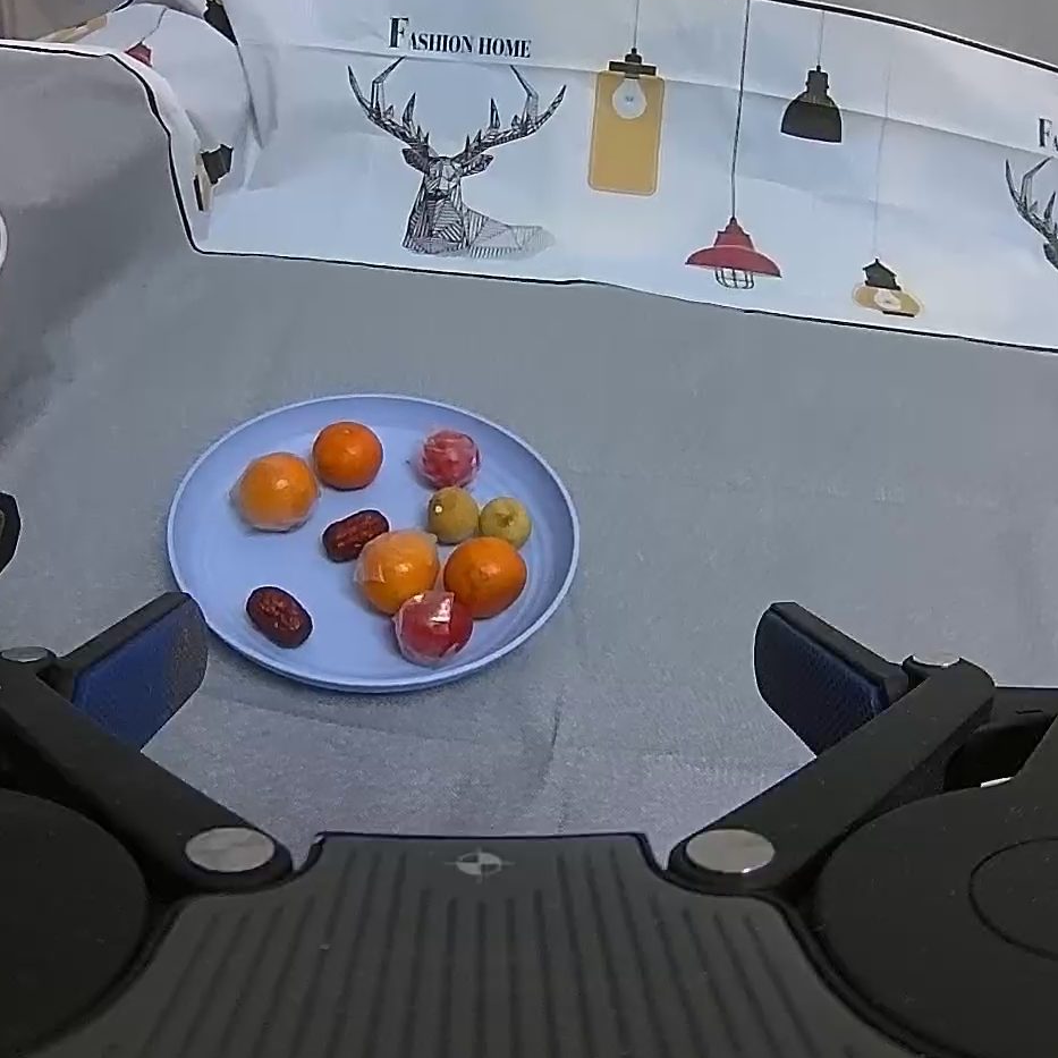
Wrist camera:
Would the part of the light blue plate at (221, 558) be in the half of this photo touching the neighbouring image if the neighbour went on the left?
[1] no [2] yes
2

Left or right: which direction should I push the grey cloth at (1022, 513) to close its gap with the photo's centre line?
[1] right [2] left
2

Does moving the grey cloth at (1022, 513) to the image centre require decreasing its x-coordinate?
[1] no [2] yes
2

